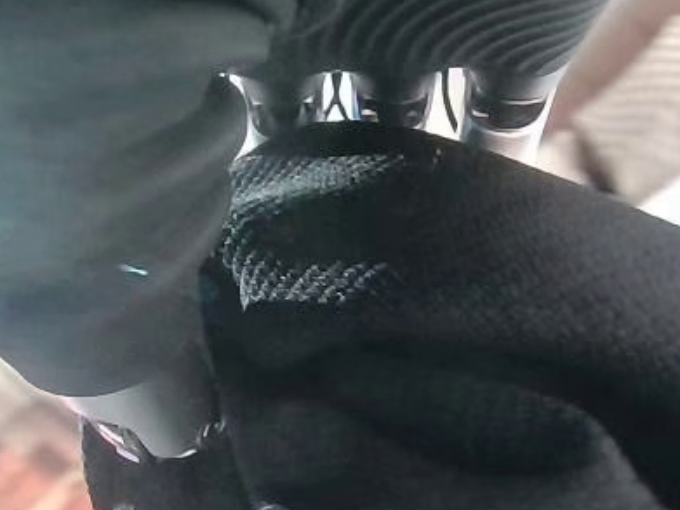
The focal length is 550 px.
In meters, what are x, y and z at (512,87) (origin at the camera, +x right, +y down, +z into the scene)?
(0.031, -0.030, 0.109)

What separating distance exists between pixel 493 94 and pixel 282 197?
55 millimetres

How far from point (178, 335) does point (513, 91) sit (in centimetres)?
7.8

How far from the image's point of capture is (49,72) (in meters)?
0.047

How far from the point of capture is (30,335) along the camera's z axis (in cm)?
6.1

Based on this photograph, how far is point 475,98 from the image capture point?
4.57 inches

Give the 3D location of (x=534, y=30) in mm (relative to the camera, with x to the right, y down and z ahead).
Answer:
(28, -32, 88)

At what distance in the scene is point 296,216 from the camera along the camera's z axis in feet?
0.242

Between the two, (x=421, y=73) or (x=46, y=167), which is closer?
(x=46, y=167)

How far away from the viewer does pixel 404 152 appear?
0.262 ft

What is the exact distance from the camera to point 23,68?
46 mm

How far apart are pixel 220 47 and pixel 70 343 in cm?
3.6

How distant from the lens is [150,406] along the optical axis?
0.072 meters

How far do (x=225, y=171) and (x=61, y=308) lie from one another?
0.024m

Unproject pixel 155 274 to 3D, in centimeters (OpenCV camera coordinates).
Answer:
(-2.1, 0.2, 6.2)

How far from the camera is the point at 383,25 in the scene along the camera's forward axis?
3.34 inches

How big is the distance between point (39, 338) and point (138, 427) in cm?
2.1

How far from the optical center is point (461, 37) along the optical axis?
3.47 inches

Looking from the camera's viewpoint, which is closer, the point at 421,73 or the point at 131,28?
the point at 131,28

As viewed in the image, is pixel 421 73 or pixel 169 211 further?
pixel 421 73
